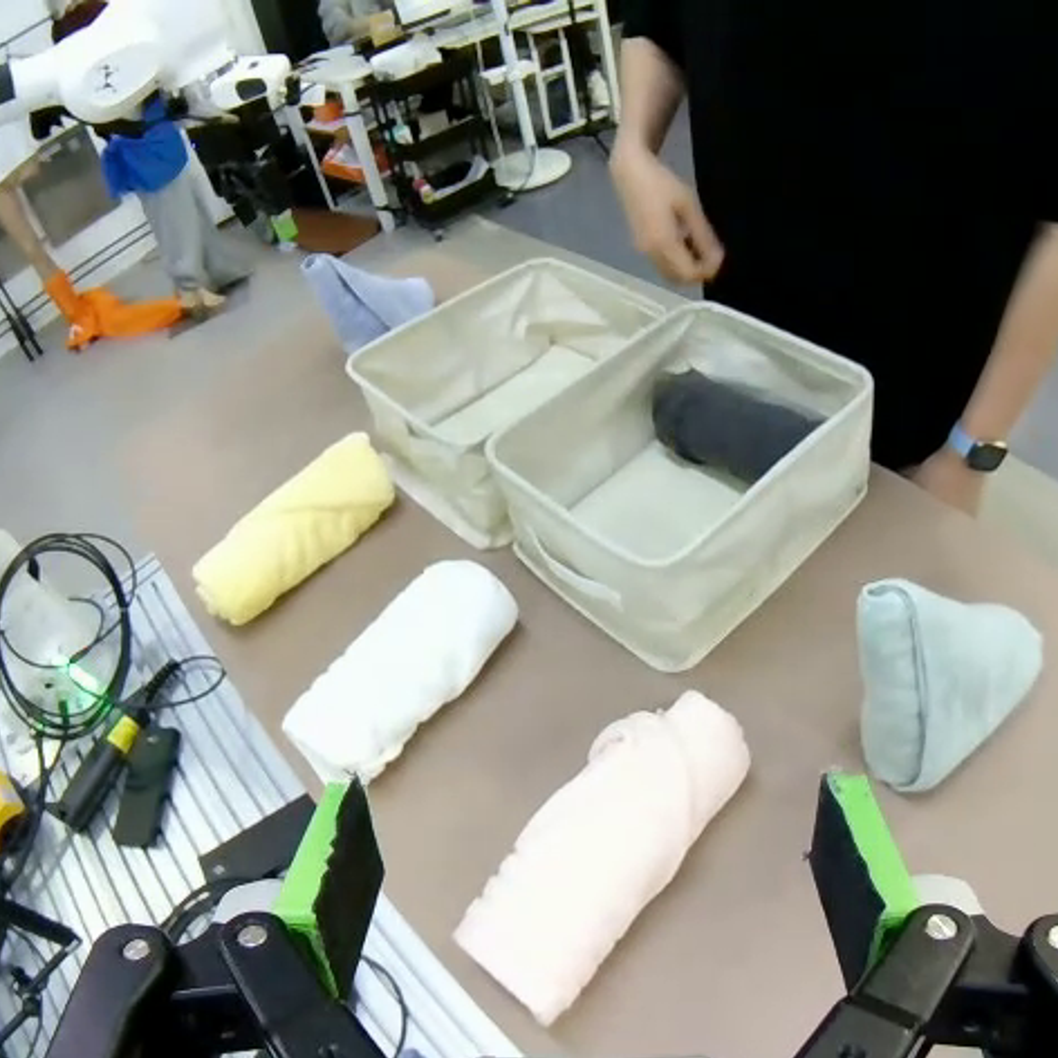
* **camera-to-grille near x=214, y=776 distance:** 82.6 cm
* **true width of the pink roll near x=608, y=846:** 9.8 cm
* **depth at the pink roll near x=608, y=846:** 49.9 cm
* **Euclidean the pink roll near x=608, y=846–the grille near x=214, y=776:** 55.4 cm
